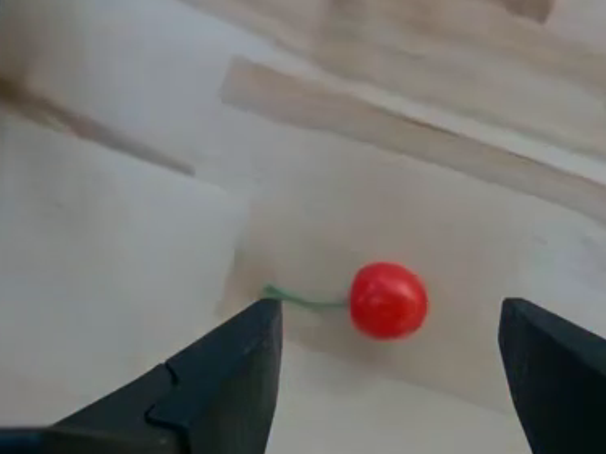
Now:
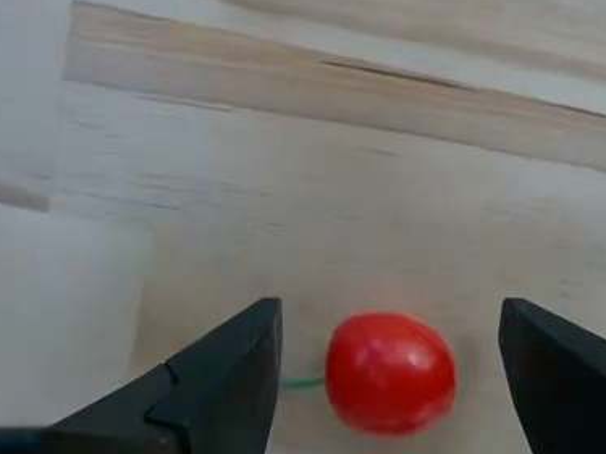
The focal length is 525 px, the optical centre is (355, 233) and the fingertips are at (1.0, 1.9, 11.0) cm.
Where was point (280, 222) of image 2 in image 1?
[329, 202]
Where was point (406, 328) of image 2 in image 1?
[402, 274]
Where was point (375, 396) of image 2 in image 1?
[378, 315]
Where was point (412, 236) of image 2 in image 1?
[411, 221]
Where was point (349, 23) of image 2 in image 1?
[390, 88]
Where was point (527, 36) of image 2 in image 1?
[496, 108]
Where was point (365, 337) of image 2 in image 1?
[376, 277]
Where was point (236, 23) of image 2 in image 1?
[324, 81]
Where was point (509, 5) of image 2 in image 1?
[488, 88]
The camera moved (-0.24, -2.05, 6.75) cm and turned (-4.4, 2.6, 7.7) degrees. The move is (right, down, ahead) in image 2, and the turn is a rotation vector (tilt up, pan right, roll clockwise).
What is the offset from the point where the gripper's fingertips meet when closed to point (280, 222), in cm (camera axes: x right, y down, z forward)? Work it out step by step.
In image 1: (329, 202)
Lens distortion: small
With the camera's turn undone = (329, 202) rotated by (4.4, -2.6, -7.7) degrees = (298, 167)
Shift in y = 167 - 222 = -55 px
Pixels from centre = 167 - 233 = -66 px
Depth = (focal length * move down - pixels from centre * move ahead) / shift = (525 * (-2.05) - (-66) * 6.75) / (-55) = (-1076.25 - (-445.5)) / (-55) = -630.75 / (-55) = 11.5 cm
Right of the camera = (x - centre x) * depth / focal length = (280 - 355) * 11.5 / 525 = -1.6 cm
Down from the camera = (y - centre y) * depth / focal length = (222 - 233) * 11.5 / 525 = -0.2 cm
From the fingertips = (right, down, depth) - fingertips = (-1.6, -0.2, 11.5) - (1.0, 1.9, 11.0) = (-2.6, -2.1, 0.5) cm
If I closed now, would that point be between the fingertips? no
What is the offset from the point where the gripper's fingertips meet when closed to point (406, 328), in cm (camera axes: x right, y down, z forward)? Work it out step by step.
In image 1: (402, 274)
Lens distortion: small
With the camera's turn undone = (402, 274) rotated by (4.4, -2.6, -7.7) degrees = (380, 229)
Shift in y = 229 - 328 = -99 px
Pixels from centre = 229 - 233 = -4 px
Depth = (focal length * move down - pixels from centre * move ahead) / shift = (525 * (-2.05) - (-4) * 6.75) / (-99) = (-1076.25 - (-27)) / (-99) = -1049.25 / (-99) = 10.6 cm
Right of the camera = (x - centre x) * depth / focal length = (406 - 355) * 10.6 / 525 = 1.0 cm
Down from the camera = (y - centre y) * depth / focal length = (328 - 233) * 10.6 / 525 = 1.9 cm
From the fingertips = (right, down, depth) - fingertips = (1.0, 1.9, 10.6) - (1.0, 1.9, 11.0) = (0.0, 0.0, -0.4) cm
If I closed now, would that point be between the fingertips? yes
